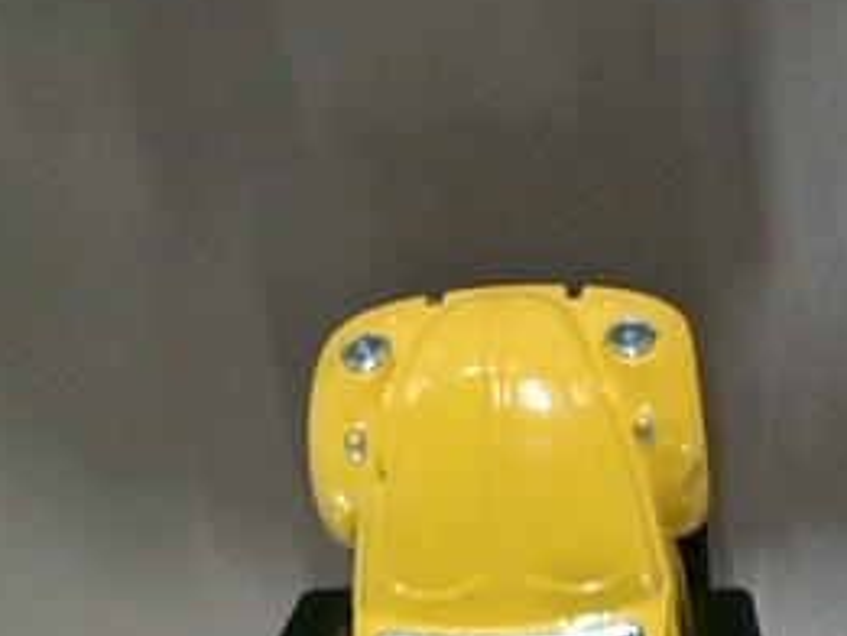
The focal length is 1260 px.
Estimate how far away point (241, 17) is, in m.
0.156
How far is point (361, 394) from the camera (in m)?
0.136
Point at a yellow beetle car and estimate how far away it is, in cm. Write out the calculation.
Pixel: (507, 436)
Endpoints: (355, 628), (686, 622)
Apparent span = √((686 - 355)² + (628 - 622)²) = 331 px
True span ≈ 3.4 cm
Depth = focal length · true span / apparent span = 1260 · 3.4 / 331 = 12.9 cm
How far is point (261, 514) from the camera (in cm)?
16.5
